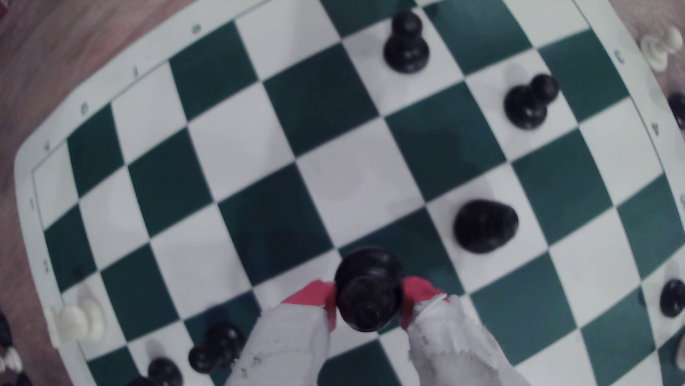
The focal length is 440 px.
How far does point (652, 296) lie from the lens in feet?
0.49

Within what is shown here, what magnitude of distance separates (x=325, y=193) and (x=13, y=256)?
204mm

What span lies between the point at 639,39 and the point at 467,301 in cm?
15.6

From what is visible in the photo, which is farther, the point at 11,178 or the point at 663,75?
the point at 11,178

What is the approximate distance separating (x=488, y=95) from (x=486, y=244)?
6.3cm

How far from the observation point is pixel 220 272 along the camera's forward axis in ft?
0.55

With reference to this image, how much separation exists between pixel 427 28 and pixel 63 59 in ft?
0.68

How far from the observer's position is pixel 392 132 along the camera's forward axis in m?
0.17

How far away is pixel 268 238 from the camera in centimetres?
16.7

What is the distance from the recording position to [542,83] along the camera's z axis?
0.443 feet

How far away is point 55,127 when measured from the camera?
18.3 cm

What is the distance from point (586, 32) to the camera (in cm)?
16.3

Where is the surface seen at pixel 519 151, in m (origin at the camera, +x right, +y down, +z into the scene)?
(0.063, -0.020, 0.162)

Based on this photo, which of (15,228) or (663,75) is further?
(15,228)

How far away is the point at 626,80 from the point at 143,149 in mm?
223

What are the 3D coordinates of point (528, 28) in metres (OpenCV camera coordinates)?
(0.074, -0.076, 0.166)

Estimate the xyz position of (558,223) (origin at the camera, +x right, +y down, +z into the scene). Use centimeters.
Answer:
(7.8, 0.9, 15.8)

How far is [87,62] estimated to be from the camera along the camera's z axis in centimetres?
18.6

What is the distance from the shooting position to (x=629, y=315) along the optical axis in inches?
5.95

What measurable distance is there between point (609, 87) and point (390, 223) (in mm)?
116

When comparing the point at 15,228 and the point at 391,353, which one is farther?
the point at 15,228
